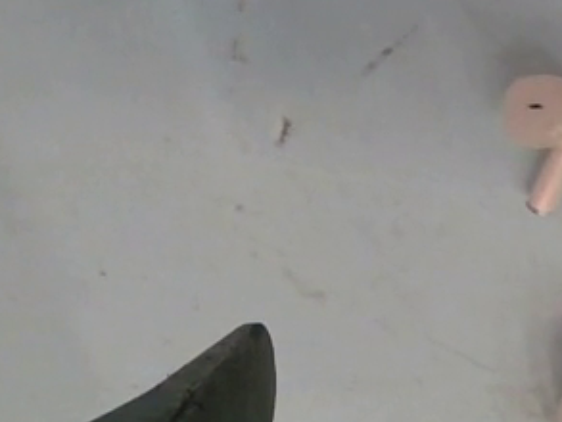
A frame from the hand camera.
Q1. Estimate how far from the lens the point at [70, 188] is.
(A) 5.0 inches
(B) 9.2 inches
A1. (B) 9.2 inches

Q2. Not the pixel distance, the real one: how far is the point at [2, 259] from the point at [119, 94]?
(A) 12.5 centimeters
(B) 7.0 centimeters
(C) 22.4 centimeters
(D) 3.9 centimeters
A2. (B) 7.0 centimeters

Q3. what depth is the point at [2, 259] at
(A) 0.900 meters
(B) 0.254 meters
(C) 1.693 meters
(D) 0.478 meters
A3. (B) 0.254 meters

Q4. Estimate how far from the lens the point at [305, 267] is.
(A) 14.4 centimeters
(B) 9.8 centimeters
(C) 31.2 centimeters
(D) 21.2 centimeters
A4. (D) 21.2 centimeters

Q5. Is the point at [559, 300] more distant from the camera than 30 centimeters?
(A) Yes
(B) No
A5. (B) No

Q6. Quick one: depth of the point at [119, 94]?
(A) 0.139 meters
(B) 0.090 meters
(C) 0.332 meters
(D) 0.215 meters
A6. (D) 0.215 meters

